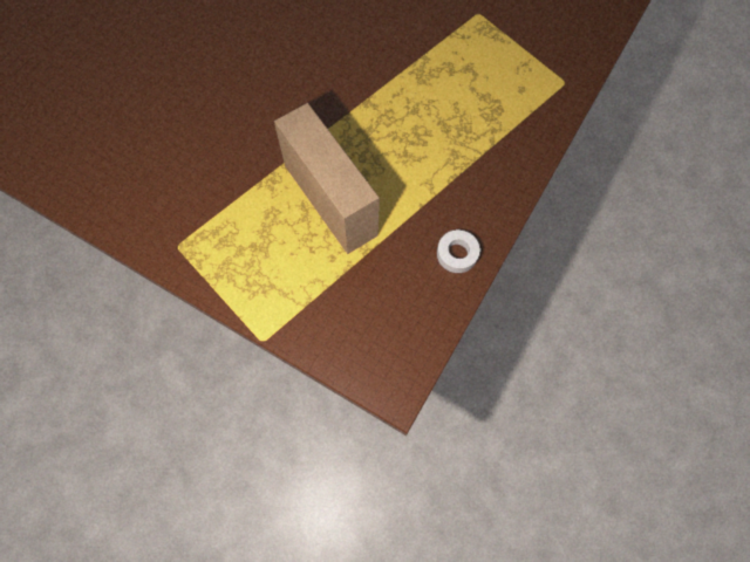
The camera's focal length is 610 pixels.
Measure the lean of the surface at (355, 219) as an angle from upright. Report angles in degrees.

about 1 degree

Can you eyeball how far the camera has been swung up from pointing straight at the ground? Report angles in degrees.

about 20 degrees

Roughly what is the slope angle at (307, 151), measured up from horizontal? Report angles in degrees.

about 0 degrees

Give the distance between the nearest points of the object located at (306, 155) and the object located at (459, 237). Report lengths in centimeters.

about 9.2 cm

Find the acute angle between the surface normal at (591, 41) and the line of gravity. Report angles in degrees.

about 0 degrees

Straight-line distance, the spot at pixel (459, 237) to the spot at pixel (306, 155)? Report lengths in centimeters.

about 25.4 cm

